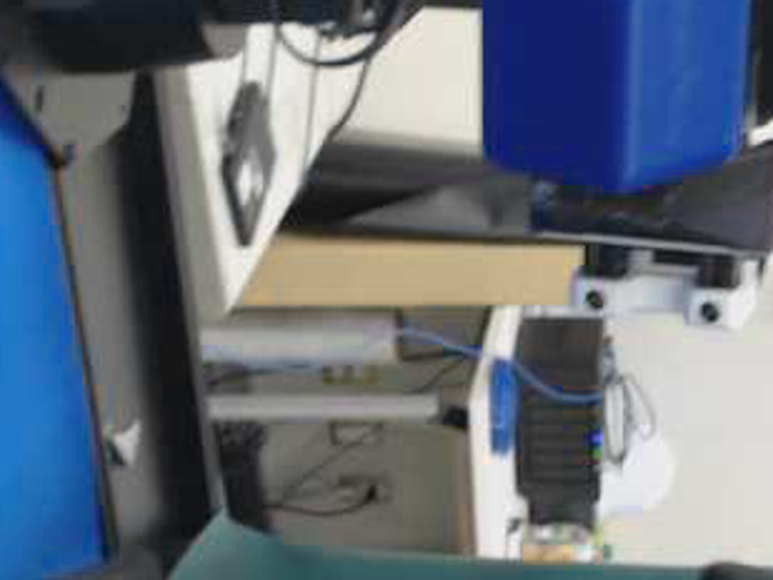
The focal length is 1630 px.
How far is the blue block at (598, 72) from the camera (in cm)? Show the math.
Physical size ≈ 5.1 cm
Endpoints: (486, 72), (749, 72)
Size in the image = 749 − 486 = 263 px
Distance = focal length × physical size ÷ size in the image = 1630 × 5.1 ÷ 263 = 31.6 cm
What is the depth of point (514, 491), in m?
2.668
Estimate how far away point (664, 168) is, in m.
0.311
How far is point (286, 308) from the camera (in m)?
2.700
